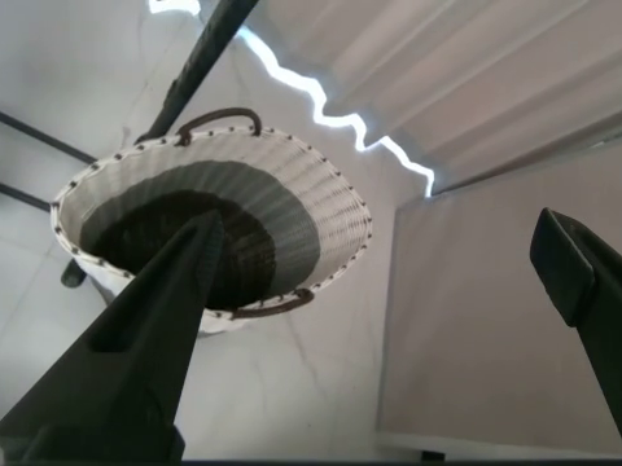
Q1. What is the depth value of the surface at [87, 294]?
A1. Around 959 mm.

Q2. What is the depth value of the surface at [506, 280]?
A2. Around 1143 mm.

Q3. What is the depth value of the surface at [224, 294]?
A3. Around 1063 mm.

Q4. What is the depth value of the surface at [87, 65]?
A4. Around 1102 mm.

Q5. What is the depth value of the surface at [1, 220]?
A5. Around 910 mm.

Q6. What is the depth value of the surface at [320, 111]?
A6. Around 1581 mm.

